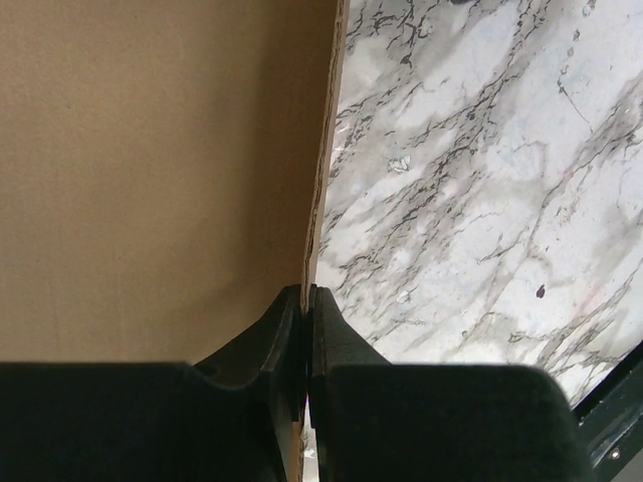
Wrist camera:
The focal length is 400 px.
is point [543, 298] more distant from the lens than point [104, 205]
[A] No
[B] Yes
B
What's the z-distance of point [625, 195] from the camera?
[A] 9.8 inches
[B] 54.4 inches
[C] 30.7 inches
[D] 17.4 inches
A
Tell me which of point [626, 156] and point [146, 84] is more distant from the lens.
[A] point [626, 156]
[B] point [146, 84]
A
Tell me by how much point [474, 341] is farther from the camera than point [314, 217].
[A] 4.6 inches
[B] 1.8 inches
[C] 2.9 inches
C
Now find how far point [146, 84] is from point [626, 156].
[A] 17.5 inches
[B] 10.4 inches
B
